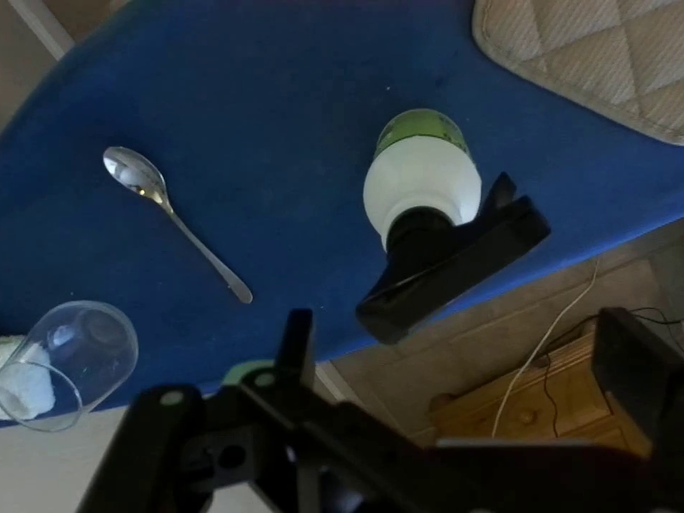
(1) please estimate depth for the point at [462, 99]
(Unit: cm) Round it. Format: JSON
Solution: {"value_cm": 39}
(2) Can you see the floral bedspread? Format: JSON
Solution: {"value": false}
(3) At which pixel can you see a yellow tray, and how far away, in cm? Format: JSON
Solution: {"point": null, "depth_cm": null}
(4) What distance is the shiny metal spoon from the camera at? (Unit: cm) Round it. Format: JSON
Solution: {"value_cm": 45}
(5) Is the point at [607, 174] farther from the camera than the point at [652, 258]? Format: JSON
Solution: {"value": false}
